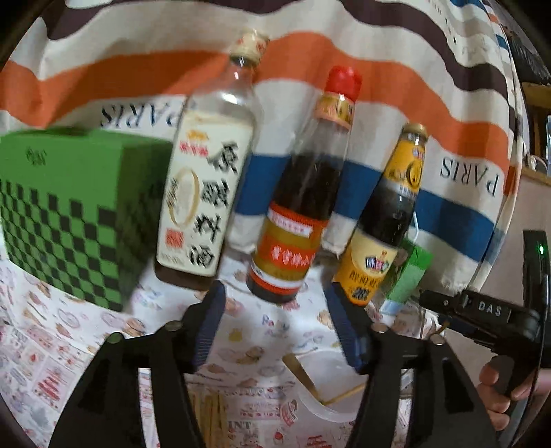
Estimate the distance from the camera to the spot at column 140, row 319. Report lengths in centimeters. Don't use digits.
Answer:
sixteen centimetres
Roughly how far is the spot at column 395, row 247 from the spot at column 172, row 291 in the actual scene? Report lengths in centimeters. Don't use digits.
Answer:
twenty-four centimetres
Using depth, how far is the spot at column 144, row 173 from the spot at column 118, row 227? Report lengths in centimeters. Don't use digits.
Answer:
five centimetres
